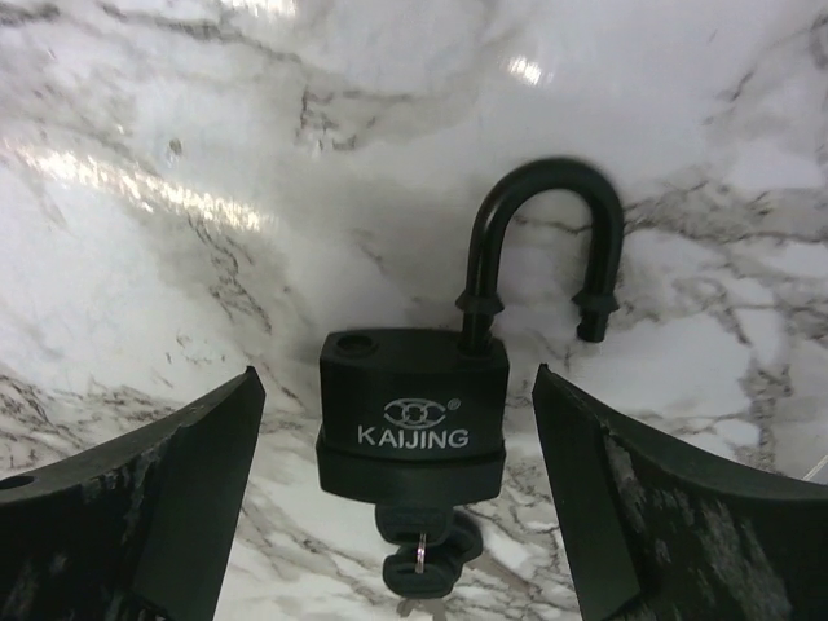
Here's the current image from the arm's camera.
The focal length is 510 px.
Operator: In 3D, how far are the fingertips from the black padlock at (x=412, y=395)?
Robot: 1.3 cm
